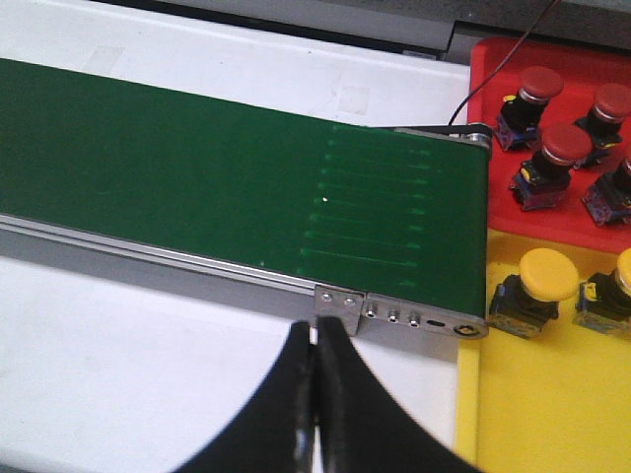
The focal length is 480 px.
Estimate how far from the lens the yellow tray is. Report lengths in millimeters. 348
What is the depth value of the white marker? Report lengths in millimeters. Can't see any white marker.
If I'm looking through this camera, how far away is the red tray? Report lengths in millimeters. 438
